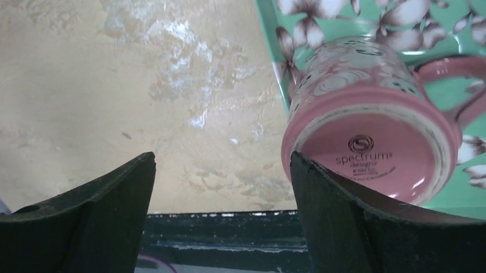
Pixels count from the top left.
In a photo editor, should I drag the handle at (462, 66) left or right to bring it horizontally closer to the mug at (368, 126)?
Left.
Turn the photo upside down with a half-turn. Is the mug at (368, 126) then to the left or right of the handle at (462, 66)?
Right.
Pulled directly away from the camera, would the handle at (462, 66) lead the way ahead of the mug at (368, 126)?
Yes.
